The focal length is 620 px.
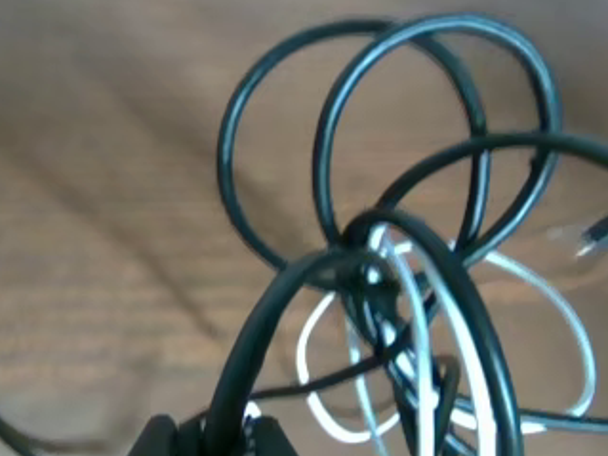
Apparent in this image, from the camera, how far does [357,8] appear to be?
428mm

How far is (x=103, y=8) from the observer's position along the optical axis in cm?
33.6

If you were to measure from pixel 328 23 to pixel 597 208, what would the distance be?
0.257 meters

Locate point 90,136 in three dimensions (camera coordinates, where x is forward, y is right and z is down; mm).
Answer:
(314, -113, -48)

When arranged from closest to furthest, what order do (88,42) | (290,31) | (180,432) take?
(180,432), (88,42), (290,31)

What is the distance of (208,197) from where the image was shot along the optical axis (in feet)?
1.115

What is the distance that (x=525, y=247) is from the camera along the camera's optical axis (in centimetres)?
44.9

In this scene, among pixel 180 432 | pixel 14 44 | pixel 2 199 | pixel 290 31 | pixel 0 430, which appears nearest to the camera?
pixel 180 432

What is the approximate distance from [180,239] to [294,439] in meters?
0.123

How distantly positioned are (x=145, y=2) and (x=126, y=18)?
0.017 m

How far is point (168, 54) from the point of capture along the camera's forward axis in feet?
1.144

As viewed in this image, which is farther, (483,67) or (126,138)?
(483,67)

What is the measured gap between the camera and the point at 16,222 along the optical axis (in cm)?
28.6

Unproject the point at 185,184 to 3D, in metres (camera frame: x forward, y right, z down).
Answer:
(0.335, -0.065, -0.024)

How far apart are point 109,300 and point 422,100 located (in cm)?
25.4

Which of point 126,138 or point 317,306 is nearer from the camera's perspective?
point 126,138

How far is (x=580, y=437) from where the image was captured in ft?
1.414

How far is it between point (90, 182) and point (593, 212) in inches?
14.66

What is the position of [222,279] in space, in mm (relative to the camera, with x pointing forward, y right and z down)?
(332, -45, 28)

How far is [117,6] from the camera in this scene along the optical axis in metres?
0.340

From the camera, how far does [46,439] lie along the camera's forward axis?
27.0 cm

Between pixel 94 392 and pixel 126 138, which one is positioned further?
pixel 126 138

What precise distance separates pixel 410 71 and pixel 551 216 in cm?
14.6
